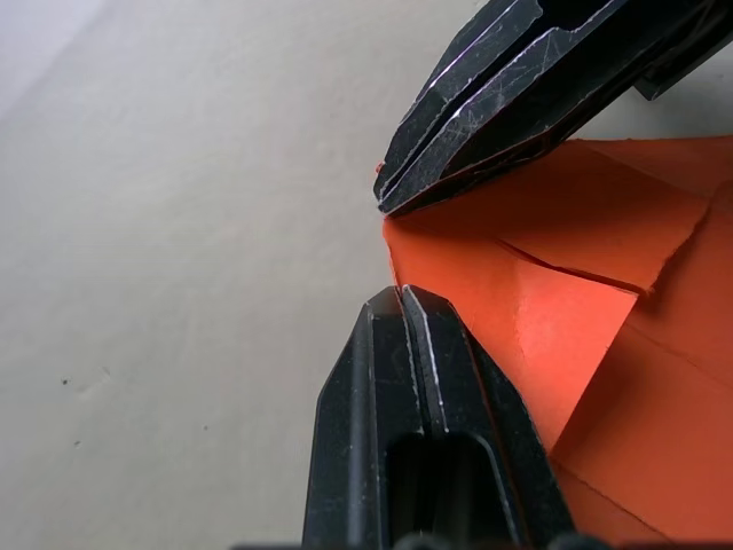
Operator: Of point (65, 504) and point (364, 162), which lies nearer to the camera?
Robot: Point (65, 504)
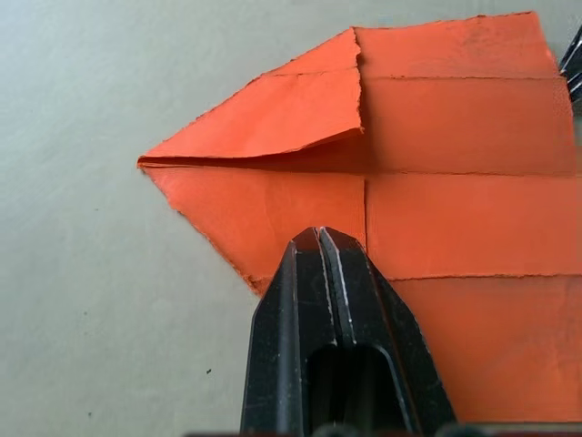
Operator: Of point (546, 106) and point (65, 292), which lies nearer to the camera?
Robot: Point (65, 292)
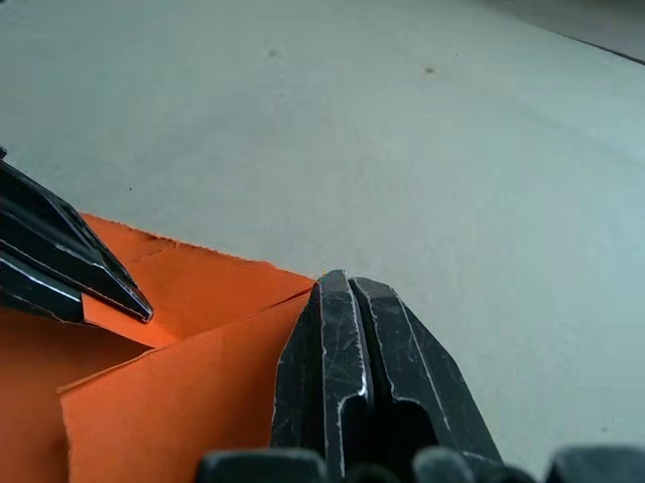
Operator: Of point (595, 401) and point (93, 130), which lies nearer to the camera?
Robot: Point (595, 401)
